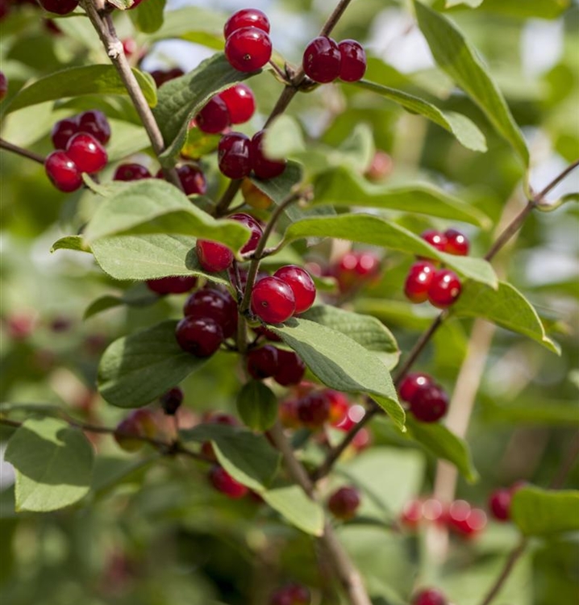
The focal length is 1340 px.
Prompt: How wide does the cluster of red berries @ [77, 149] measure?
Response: 1.2 centimeters.

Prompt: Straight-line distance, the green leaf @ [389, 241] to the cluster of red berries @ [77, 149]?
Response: 7.3 centimeters.

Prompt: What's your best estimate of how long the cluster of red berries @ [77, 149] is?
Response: 1.6 centimeters.

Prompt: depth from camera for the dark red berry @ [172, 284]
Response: 25.7 centimeters.

